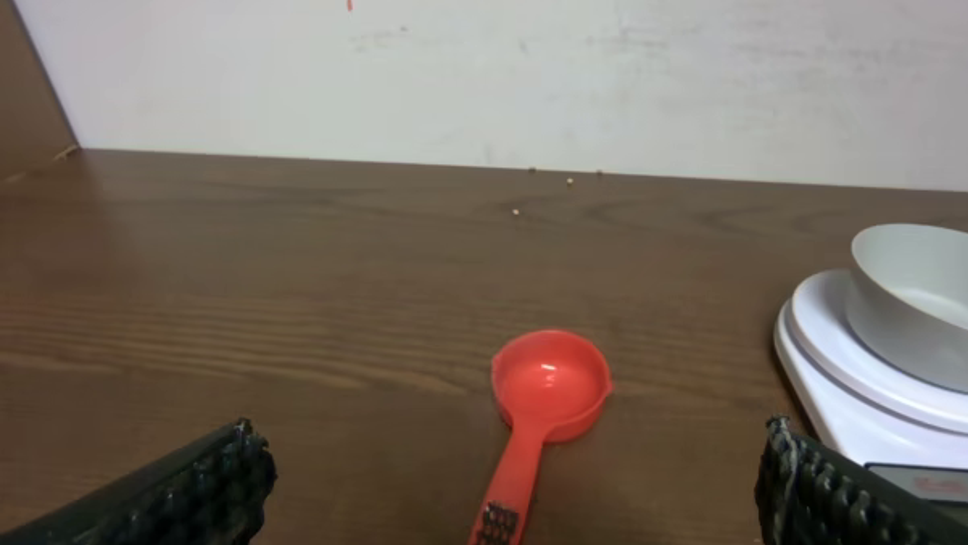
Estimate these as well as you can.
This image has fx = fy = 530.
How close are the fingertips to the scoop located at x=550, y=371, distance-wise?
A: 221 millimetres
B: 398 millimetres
A
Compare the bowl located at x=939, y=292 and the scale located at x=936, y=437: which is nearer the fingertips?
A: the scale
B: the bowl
A
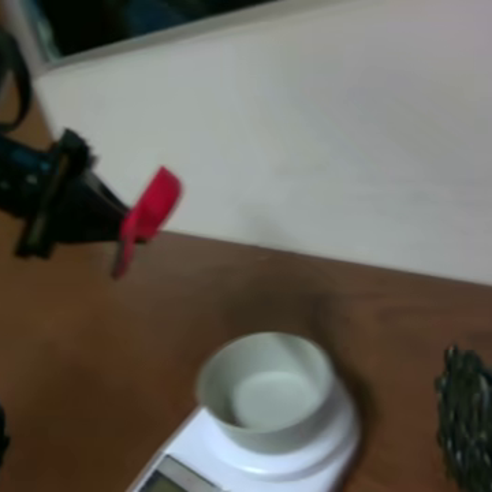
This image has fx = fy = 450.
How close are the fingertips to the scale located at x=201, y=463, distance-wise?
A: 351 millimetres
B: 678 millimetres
A
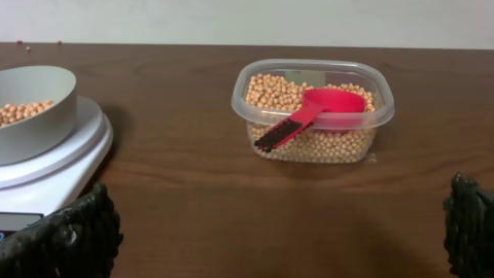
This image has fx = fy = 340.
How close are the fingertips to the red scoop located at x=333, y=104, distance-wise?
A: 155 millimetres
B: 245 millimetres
B
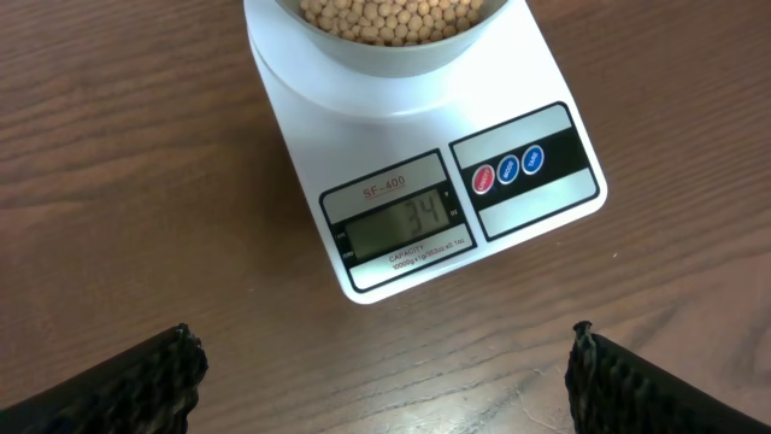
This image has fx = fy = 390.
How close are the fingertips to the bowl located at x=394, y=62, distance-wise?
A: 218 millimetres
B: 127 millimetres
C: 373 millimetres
B
